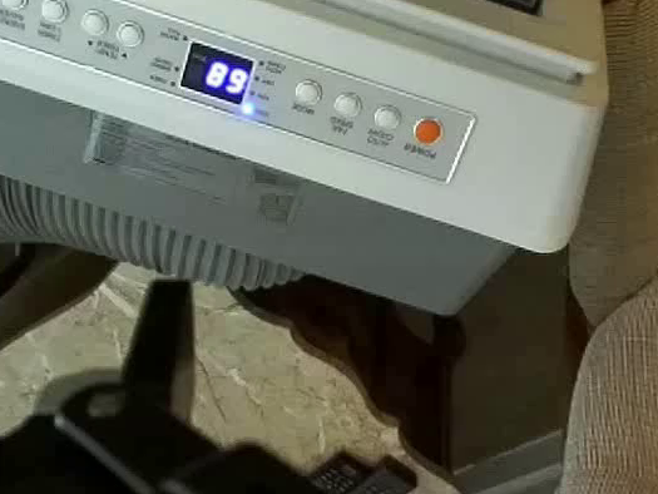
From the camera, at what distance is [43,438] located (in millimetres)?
116

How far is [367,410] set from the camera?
1.096 metres

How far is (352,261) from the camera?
2.205 ft

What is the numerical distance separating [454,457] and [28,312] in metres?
0.669

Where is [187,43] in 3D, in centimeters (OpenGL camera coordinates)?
(-8.6, 12.4, -54.6)

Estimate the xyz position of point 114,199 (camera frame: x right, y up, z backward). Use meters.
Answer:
(-0.158, 0.035, -0.667)

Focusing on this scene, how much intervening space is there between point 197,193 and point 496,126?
21.4cm

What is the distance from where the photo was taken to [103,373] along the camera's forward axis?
1.112 m

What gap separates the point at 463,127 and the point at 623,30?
0.868ft

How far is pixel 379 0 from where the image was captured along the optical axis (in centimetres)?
54.6

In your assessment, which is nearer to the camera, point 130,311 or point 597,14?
point 597,14

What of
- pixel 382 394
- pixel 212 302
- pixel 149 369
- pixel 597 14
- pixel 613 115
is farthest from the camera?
pixel 382 394

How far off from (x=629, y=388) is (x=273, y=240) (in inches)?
15.18

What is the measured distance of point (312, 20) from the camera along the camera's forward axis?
0.539m

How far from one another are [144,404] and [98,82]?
1.558ft

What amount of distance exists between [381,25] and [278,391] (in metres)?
0.628

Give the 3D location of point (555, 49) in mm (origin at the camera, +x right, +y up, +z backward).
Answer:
(137, 121, -563)

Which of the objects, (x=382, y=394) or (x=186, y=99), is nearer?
(x=186, y=99)

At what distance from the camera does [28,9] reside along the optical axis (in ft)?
1.774

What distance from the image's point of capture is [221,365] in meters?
1.076

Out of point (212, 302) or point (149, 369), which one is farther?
point (212, 302)

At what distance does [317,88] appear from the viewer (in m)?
0.556

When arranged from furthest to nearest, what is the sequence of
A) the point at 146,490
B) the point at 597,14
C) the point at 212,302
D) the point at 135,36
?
the point at 212,302
the point at 597,14
the point at 135,36
the point at 146,490
